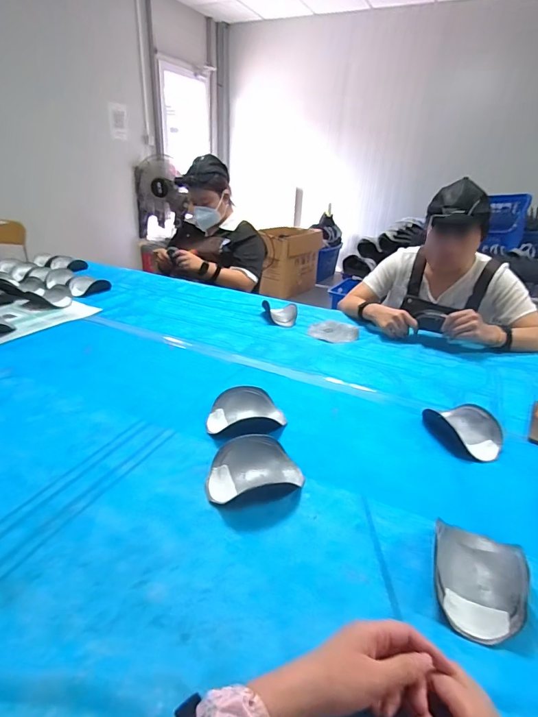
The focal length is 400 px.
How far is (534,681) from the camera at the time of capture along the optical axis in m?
0.382

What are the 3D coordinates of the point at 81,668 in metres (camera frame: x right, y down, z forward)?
(-0.177, 0.292, 0.373)

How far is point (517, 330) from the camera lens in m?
1.124

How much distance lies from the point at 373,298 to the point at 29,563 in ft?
3.961

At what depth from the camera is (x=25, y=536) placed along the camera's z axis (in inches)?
19.64

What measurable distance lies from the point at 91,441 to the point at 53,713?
38.6cm

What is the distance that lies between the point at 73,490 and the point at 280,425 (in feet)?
1.121

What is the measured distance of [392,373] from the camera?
0.942 m

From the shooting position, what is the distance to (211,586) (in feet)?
1.466

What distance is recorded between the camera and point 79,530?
0.512m

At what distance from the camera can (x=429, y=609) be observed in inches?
17.14

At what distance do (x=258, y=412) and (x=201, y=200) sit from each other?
1325 millimetres

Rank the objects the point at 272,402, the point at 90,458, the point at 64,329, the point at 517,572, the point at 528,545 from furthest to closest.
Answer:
the point at 64,329
the point at 272,402
the point at 90,458
the point at 528,545
the point at 517,572

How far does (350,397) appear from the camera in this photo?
2.724 feet

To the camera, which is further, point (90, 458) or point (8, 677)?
point (90, 458)

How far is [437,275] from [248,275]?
0.785m

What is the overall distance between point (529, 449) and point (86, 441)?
0.779 m

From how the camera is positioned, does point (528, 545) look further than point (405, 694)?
Yes

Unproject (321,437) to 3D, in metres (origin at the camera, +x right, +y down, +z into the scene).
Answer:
(0.093, 0.141, 0.703)

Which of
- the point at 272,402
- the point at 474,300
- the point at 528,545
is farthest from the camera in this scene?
the point at 474,300

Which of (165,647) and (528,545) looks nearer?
(165,647)

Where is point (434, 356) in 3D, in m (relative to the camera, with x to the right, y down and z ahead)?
(0.440, -0.006, 1.052)

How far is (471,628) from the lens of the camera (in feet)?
1.375
